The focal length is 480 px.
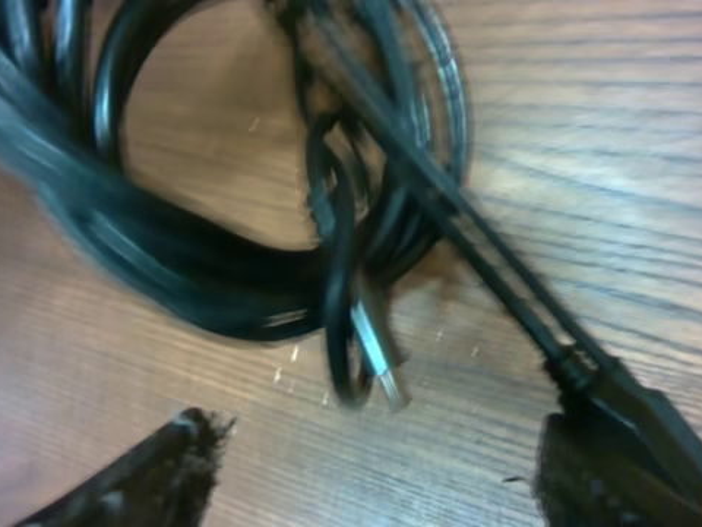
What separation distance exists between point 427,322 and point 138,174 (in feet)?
0.440

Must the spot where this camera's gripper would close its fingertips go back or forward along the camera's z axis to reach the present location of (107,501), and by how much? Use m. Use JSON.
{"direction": "back", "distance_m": 0.033}

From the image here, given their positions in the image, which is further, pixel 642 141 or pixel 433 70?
pixel 433 70

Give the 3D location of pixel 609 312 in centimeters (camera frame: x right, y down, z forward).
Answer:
(8.0, 1.5, 14.1)

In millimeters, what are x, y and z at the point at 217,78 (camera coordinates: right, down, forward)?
(-52, -73, 190)

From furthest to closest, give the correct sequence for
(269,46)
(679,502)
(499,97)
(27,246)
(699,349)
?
(27,246), (269,46), (499,97), (699,349), (679,502)

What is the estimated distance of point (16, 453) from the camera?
0.221 meters

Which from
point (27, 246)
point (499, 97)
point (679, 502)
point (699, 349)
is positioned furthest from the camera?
point (27, 246)

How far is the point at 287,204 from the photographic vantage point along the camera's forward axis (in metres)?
0.179

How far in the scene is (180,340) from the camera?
193 millimetres

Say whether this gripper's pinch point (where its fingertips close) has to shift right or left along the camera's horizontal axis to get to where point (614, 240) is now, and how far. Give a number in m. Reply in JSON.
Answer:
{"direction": "right", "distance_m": 0.075}

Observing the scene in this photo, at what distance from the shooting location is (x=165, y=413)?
0.639 ft

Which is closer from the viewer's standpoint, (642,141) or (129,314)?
(642,141)

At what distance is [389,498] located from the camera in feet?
0.536

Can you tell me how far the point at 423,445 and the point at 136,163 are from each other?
6.26 inches

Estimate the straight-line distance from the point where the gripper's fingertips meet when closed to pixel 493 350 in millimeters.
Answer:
71

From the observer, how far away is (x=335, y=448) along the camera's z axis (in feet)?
0.559

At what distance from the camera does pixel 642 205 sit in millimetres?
139

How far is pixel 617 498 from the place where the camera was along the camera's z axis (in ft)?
0.209

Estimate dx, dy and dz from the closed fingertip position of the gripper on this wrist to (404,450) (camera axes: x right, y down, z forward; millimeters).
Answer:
(12, 30, 67)

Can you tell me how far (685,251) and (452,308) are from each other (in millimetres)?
72

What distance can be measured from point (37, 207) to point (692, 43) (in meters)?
0.260

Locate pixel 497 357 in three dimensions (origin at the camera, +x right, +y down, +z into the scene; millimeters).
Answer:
(48, 31, 152)

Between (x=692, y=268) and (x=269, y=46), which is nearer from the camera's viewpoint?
(x=692, y=268)

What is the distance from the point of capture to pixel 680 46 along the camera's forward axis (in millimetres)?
136

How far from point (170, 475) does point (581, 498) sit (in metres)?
0.066

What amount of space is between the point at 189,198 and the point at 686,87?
0.177 metres
